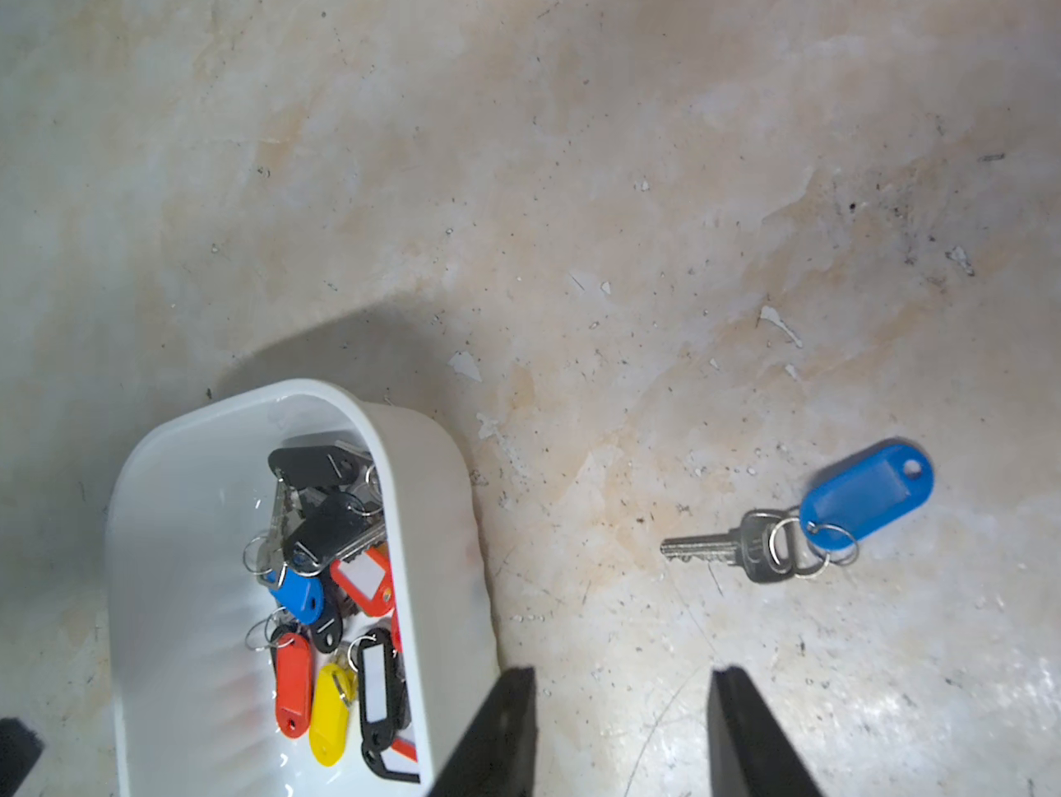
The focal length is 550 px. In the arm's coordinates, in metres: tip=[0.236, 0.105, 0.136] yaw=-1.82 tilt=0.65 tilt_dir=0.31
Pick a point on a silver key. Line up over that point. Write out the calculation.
Silver key: at (738, 548)
Where the gripper would land: (725, 554)
Offset right in the image ≈ 0.005 m
Offset up in the image ≈ 0.002 m
Image right, in the arm's axes = (cos(yaw), sin(yaw)) = (cos(-1.82), sin(-1.82)) = (-0.247, -0.969)
Image up, in the arm's axes = (-sin(yaw), cos(yaw)) = (0.969, -0.247)
Move = offset right · image right + offset up · image up = 0.005 · (-0.247, -0.969) + 0.002 · (0.969, -0.247) = (0.001, -0.005) m
New position = tip + move = (0.236, 0.105) + (0.001, -0.005) = (0.237, 0.100) m
Length of the move = √(0.001² + (-0.005)²) = 0.005 m
Lined up already (within 0.02 m)? 0.005 < 0.02, so yes
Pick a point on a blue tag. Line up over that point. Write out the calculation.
Blue tag: at (887, 483)
Where the gripper would land: (725, 554)
Offset right in the image ≈ 0.056 m
Offset up in the image ≈ 0.028 m
Image right, in the arm's axes = (cos(yaw), sin(yaw)) = (cos(-1.82), sin(-1.82)) = (-0.247, -0.969)
Image up, in the arm's axes = (-sin(yaw), cos(yaw)) = (0.969, -0.247)
Move = offset right · image right + offset up · image up = 0.056 · (-0.247, -0.969) + 0.028 · (0.969, -0.247) = (0.013, -0.061) m
New position = tip + move = (0.236, 0.105) + (0.013, -0.061) = (0.249, 0.044) m
Length of the move = √(0.013² + (-0.061)²) = 0.062 m
Lined up already (within 0.02 m)? 0.062 ≥ 0.02, so no
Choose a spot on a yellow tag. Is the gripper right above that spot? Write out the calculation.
Yellow tag: at (338, 682)
Where the gripper would land: (725, 554)
Offset right in the image ≈ -0.179 m
Offset up in the image ≈ -0.068 m
Image right, in the arm's axes = (cos(yaw), sin(yaw)) = (cos(-1.82), sin(-1.82)) = (-0.247, -0.969)
Image up, in the arm's axes = (-sin(yaw), cos(yaw)) = (0.969, -0.247)
Move = offset right · image right + offset up · image up = -0.179 · (-0.247, -0.969) + (-0.068) · (0.969, -0.247) = (-0.022, 0.190) m
New position = tip + move = (0.236, 0.105) + (-0.022, 0.190) = (0.214, 0.295) m
Length of the move = √((-0.022)² + 0.190²) = 0.191 m
Lined up (within 0.02 m)? 0.191 ≥ 0.02, so no
